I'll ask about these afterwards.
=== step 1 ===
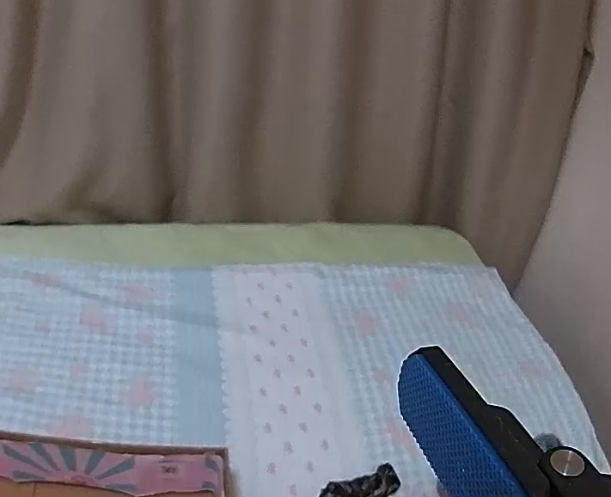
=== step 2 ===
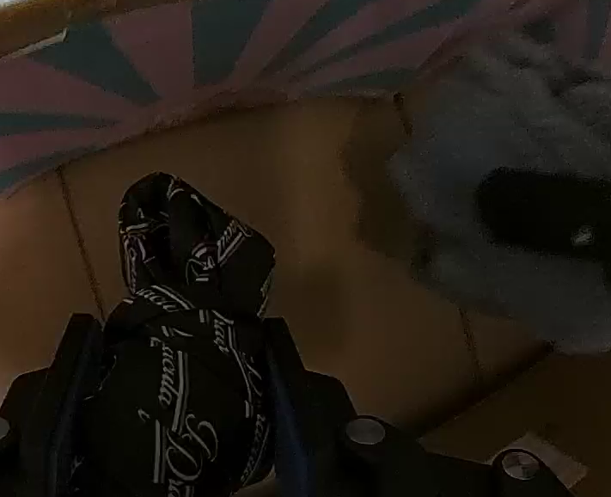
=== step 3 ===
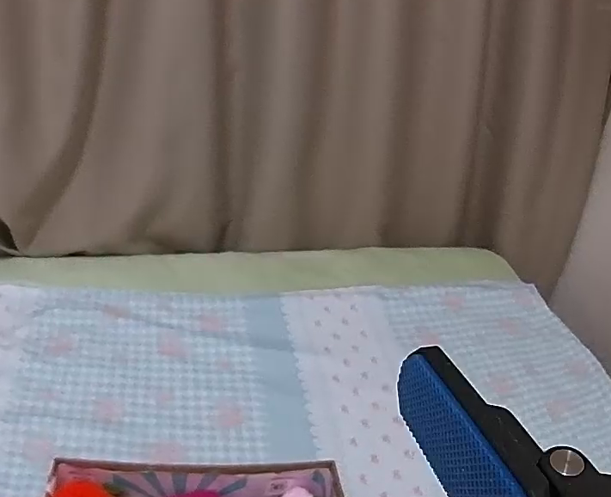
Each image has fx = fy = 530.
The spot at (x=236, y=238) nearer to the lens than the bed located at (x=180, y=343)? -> No
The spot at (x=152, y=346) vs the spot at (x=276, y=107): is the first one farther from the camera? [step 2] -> No
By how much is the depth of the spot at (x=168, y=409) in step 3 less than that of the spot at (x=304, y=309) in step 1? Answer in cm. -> 17.7 cm
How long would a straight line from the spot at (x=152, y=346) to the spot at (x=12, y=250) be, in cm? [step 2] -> 9.2 cm
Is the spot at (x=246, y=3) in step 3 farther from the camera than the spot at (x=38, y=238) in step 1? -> No
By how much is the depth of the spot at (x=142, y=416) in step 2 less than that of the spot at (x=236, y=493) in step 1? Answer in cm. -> 53.4 cm
